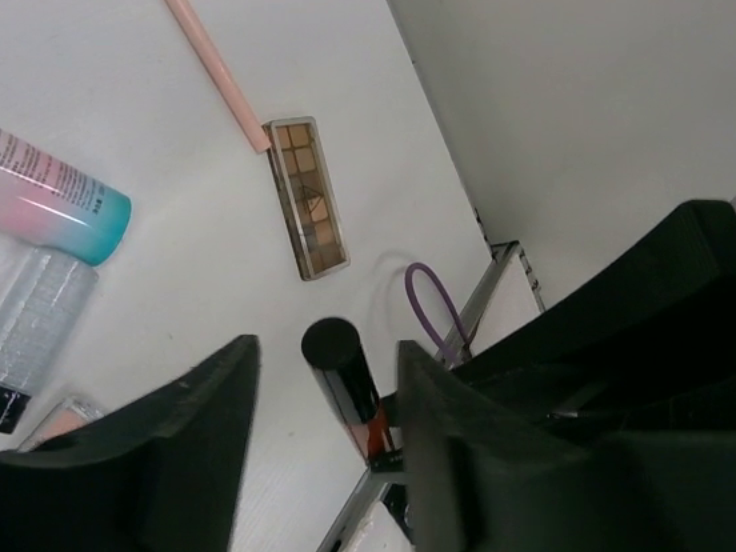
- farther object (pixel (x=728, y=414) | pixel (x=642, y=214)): pixel (x=642, y=214)
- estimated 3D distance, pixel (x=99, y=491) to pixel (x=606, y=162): 675 mm
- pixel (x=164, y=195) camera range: 334 mm
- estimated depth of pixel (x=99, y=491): 54 mm
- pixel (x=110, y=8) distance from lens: 314 mm
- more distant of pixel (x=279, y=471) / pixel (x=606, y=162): pixel (x=606, y=162)
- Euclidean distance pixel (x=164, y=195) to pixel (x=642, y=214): 566 mm
